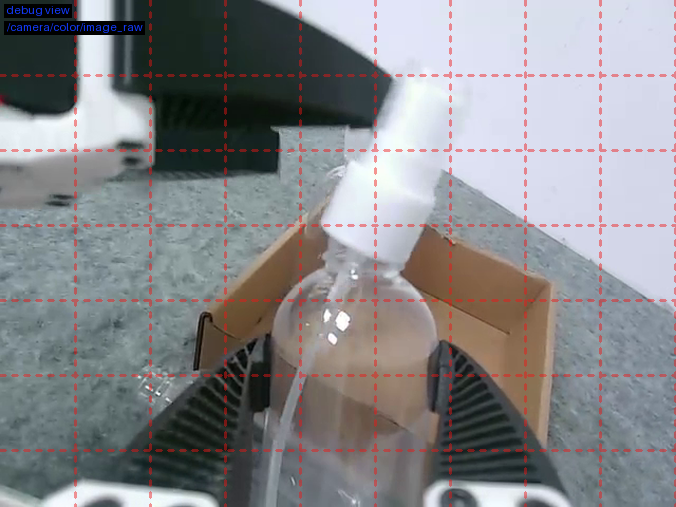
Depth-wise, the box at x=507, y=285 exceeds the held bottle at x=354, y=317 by 22.8 centimetres.
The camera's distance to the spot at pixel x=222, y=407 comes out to 10.7 centimetres.
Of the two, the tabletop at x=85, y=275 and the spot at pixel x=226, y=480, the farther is the tabletop at x=85, y=275.
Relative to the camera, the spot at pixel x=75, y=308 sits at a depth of 27.8 centimetres.
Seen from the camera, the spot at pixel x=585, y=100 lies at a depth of 42.0 centimetres.
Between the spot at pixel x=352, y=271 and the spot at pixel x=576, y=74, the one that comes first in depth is the spot at pixel x=352, y=271.
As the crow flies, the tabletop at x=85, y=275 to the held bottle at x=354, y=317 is 24.1 centimetres.
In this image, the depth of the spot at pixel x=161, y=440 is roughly 9.2 centimetres.
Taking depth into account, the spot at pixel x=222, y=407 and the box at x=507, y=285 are 28.0 centimetres apart.
